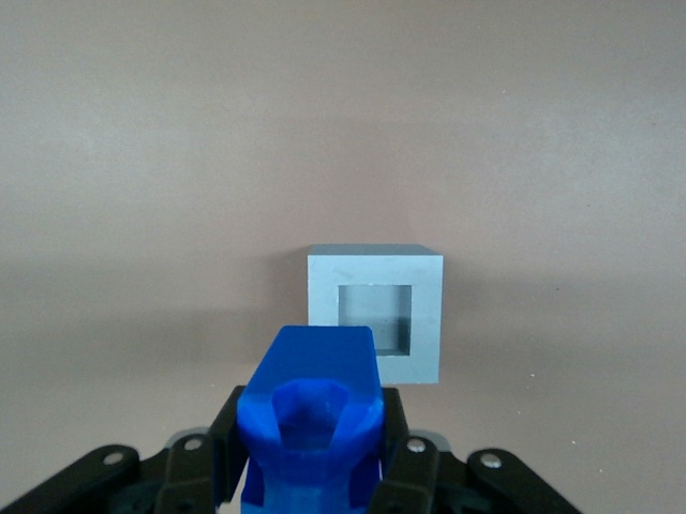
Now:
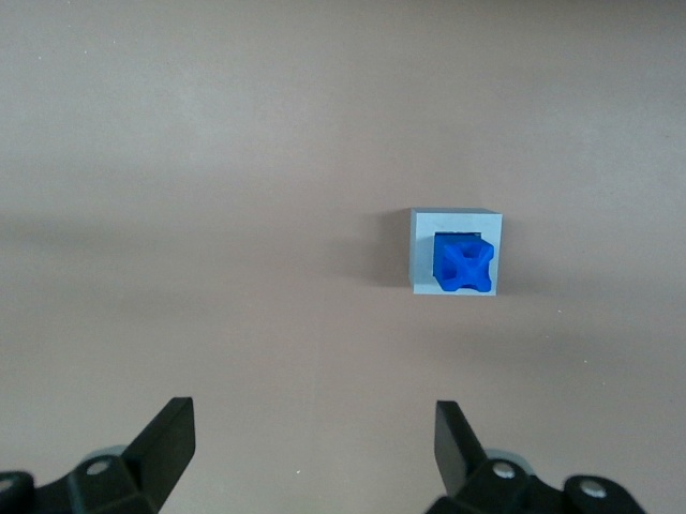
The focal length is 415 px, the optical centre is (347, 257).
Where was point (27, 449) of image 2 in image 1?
out of view
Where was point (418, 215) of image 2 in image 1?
[314, 260]
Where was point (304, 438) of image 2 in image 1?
out of view
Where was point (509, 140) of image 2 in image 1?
[443, 139]
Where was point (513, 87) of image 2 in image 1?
[441, 62]
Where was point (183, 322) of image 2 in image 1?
out of view
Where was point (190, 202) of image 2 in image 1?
out of view
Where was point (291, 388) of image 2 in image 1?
out of view
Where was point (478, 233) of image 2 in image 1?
[407, 287]
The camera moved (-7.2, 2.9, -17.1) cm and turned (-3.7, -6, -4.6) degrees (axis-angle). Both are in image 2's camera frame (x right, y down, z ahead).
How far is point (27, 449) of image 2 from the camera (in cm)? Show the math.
In image 1: out of view, so can't triangulate
Depth ≈ 62.0 cm
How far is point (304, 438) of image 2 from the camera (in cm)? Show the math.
In image 1: out of view, so can't triangulate
Depth ≈ 59.2 cm
